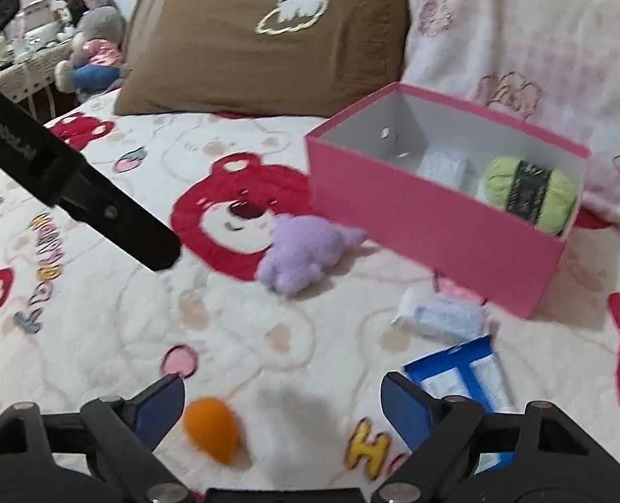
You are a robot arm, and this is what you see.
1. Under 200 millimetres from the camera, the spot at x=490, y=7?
No.
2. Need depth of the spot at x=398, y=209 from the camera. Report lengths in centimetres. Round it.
It's about 39 centimetres away.
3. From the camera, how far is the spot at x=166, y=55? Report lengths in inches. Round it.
30 inches.
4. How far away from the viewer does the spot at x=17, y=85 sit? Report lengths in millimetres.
I'd say 1033 millimetres.
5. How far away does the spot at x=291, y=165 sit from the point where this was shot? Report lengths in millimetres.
I'd estimate 570 millimetres.
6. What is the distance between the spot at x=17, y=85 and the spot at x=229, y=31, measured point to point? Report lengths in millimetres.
approx 952 millimetres
